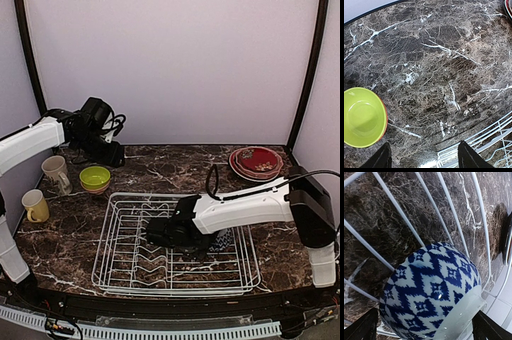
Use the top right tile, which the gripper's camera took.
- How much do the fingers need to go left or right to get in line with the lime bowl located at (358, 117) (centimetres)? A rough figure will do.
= left by 14
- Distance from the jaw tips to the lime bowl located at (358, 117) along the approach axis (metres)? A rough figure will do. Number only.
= 0.11
